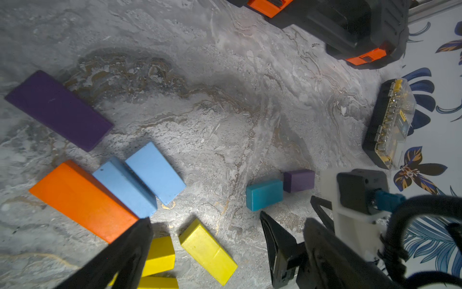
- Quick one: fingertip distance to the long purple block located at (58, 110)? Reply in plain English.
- roughly 6.0in
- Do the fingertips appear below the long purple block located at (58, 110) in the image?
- yes
